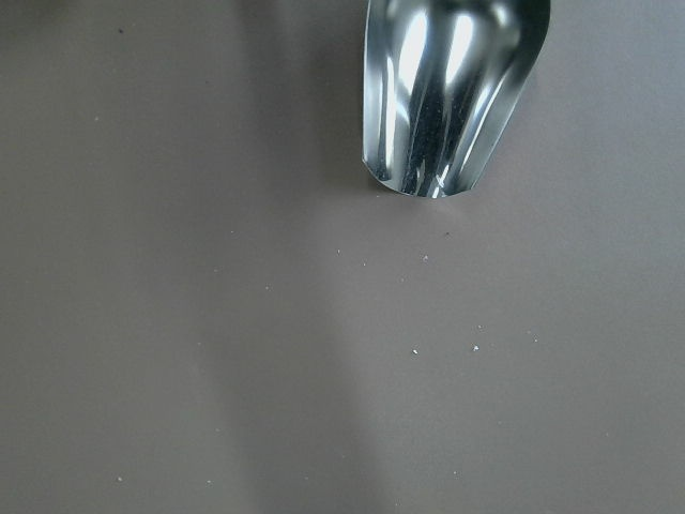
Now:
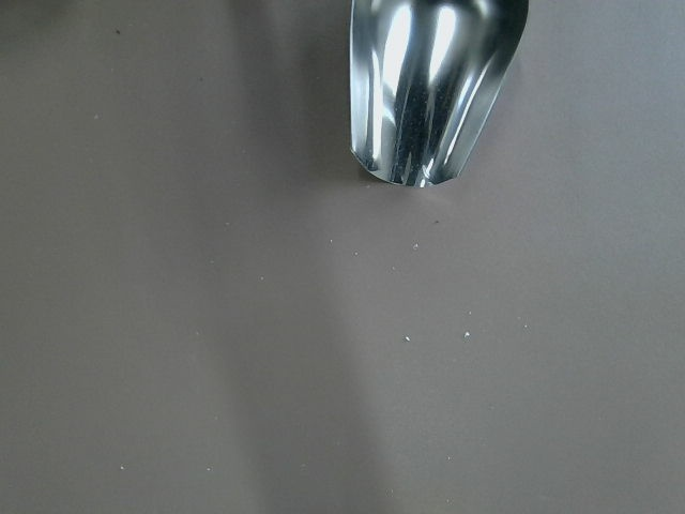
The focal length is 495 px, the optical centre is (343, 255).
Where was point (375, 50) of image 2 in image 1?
[390, 57]
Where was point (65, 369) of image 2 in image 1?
[61, 378]
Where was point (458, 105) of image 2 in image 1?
[474, 115]
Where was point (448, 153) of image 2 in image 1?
[463, 164]
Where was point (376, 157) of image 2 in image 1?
[388, 166]
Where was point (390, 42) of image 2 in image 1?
[405, 48]
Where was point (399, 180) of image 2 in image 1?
[411, 190]
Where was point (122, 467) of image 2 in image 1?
[119, 478]
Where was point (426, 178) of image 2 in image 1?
[440, 188]
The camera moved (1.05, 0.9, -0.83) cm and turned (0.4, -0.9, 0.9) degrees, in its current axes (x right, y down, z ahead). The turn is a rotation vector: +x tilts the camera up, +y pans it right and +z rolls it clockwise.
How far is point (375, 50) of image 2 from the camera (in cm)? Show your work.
Match in image 1: (390, 57)
Lens distortion: small
With the camera's turn undone = (390, 57) rotated by (-0.4, 0.9, -0.9) degrees = (395, 60)
Disparity in x = 395 - 375 = 20 px
Pixels from centre = 395 - 343 = 52 px
Depth = (focal length * move right - pixels from centre * move ahead) / disparity = (495 * 1.05 - 52 * (-0.83)) / 20 = (519.75 - (-43.16)) / 20 = 562.91 / 20 = 28.1 cm
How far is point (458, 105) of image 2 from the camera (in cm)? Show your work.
Match in image 1: (474, 115)
Lens distortion: small
With the camera's turn undone = (474, 115) rotated by (-0.4, 0.9, -0.9) degrees = (480, 116)
Disparity in x = 480 - 458 = 22 px
Pixels from centre = 480 - 343 = 137 px
Depth = (focal length * move right - pixels from centre * move ahead) / disparity = (495 * 1.05 - 137 * (-0.83)) / 22 = (519.75 - (-113.71)) / 22 = 633.46 / 22 = 28.8 cm
